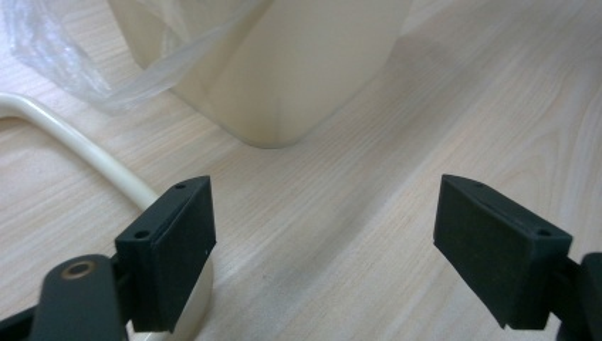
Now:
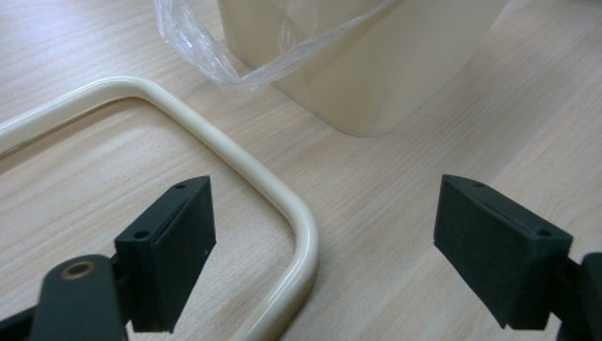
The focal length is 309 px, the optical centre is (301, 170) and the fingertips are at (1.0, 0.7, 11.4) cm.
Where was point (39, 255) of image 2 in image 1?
out of view
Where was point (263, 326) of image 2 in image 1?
out of view
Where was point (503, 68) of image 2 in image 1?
[417, 72]
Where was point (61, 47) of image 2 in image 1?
out of view
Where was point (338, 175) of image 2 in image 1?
[240, 191]
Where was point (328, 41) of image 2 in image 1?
[201, 50]
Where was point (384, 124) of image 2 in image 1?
[289, 134]
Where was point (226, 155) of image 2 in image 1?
[111, 178]
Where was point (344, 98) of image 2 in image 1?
[242, 110]
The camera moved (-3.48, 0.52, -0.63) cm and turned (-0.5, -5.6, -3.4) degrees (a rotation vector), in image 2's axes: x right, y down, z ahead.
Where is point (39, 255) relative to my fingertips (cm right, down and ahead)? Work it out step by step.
In image 1: out of view, so can't triangulate
Depth ≈ 13.1 cm
Right of the camera = (x - centre x) · depth / focal length = (39 - 301) · 13.1 / 309 = -11.1 cm
Down from the camera = (y - centre y) · depth / focal length = (255 - 170) · 13.1 / 309 = 3.6 cm
From the fingertips = (right, down, depth) - fingertips = (-11.1, 3.6, 13.1) - (1.0, 0.7, 11.4) = (-12.1, 2.9, 1.7) cm
Is that point where the fingertips would close? no
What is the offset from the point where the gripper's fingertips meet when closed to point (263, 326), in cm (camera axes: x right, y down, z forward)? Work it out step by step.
In image 1: out of view, so can't triangulate
Depth ≈ 11.3 cm
Right of the camera = (x - centre x) · depth / focal length = (263 - 301) · 11.3 / 309 = -1.4 cm
Down from the camera = (y - centre y) · depth / focal length = (326 - 170) · 11.3 / 309 = 5.7 cm
From the fingertips = (right, down, depth) - fingertips = (-1.4, 5.7, 11.3) - (1.0, 0.7, 11.4) = (-2.4, 5.0, -0.1) cm
Is that point where the fingertips would close? no
